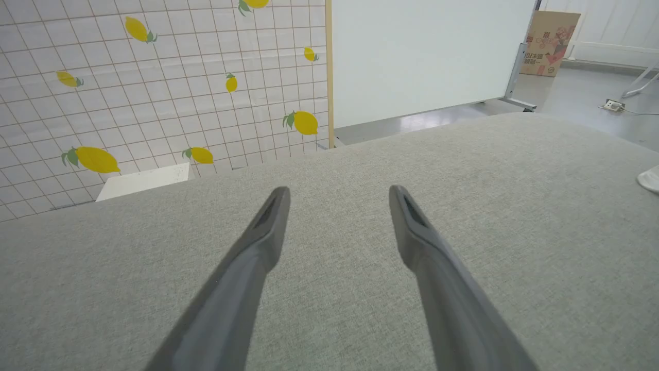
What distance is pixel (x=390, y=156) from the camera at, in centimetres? 32.4 centimetres
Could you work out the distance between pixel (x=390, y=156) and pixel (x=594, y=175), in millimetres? 233 millimetres
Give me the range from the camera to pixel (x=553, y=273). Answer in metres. 0.172 metres
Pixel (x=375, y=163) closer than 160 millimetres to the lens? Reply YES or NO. NO
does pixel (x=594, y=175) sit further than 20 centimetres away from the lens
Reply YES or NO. YES
